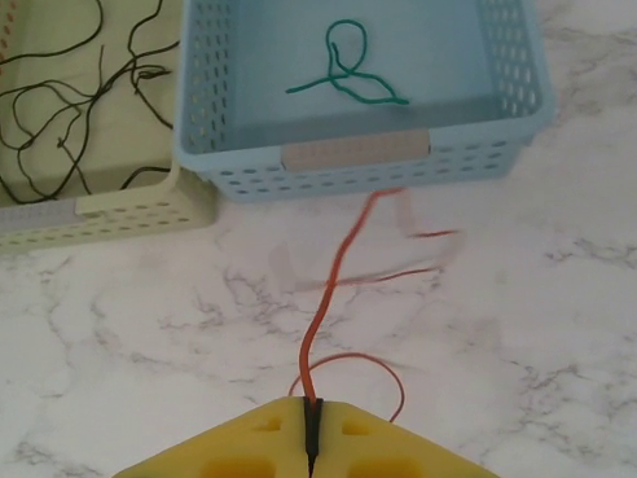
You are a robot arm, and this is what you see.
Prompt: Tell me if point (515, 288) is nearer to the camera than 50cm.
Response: yes

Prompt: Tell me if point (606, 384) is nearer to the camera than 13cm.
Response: no

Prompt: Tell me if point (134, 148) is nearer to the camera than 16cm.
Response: no

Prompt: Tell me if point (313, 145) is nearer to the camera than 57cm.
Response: yes

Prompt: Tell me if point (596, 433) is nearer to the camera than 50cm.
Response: yes

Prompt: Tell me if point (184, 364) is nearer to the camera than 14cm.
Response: no

